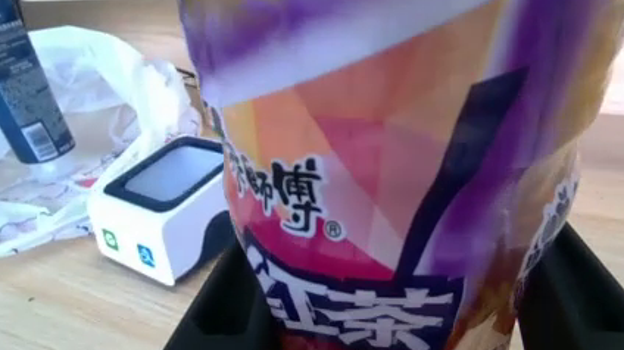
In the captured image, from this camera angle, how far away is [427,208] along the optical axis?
0.06 m

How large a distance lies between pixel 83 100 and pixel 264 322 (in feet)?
2.13

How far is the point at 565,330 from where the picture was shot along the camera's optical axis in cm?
7.6

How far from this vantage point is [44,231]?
44.9 cm

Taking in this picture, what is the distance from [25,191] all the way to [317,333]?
58.7 centimetres

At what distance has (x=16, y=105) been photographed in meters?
0.55

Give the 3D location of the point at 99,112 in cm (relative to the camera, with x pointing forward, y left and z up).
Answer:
(66.3, 27.1, 7.9)

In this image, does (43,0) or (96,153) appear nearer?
(96,153)

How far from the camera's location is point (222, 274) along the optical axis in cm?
9.4

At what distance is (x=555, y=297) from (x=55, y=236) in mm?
458

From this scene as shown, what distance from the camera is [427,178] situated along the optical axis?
62 millimetres

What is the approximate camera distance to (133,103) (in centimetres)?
62.1

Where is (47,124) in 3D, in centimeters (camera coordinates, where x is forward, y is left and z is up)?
(57.1, 28.8, 5.5)

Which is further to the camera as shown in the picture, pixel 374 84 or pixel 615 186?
pixel 615 186

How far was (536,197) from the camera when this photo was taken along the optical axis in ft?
0.22

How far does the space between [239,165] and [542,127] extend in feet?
0.14

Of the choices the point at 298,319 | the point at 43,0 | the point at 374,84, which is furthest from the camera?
the point at 43,0

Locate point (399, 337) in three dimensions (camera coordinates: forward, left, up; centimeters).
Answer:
(7.7, -1.5, -2.7)

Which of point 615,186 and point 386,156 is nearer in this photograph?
point 386,156

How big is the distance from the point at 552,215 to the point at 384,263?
0.095 ft

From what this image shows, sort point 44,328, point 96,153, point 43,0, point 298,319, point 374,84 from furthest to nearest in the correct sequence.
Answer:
point 43,0
point 96,153
point 44,328
point 298,319
point 374,84

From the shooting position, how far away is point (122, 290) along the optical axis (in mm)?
387

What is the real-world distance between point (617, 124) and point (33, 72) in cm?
63.0
